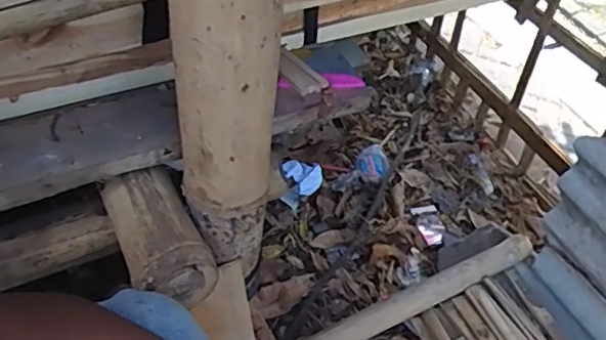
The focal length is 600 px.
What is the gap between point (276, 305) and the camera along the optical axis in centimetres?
110.5

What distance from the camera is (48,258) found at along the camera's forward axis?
0.630m

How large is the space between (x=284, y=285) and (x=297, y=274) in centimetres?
3.9

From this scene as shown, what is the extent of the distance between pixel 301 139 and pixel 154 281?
0.887 meters

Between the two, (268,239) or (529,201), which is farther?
(529,201)

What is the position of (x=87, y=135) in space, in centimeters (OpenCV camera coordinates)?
(-21.1, -3.4, 58.3)

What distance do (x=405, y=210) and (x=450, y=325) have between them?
339 mm

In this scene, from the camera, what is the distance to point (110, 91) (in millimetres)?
650

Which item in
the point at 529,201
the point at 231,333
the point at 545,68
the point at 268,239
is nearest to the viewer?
the point at 231,333

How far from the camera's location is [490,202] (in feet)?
4.382

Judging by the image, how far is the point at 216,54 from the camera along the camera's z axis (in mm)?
440

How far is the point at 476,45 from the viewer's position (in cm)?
279.6

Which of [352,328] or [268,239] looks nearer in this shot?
[352,328]

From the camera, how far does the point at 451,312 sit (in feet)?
3.353

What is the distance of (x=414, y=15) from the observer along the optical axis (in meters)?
0.791

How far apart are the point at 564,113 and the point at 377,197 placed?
5.773 feet

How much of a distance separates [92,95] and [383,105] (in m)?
0.958

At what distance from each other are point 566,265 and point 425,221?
31.9 centimetres

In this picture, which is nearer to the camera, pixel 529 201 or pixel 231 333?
pixel 231 333

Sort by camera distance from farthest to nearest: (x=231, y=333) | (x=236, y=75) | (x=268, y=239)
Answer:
(x=268, y=239) > (x=231, y=333) > (x=236, y=75)

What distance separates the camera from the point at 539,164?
1551 millimetres

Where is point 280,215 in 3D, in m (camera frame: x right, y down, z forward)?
(-0.046, 0.096, 1.254)

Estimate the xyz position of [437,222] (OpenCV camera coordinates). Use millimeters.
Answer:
(291, 114, 1290)
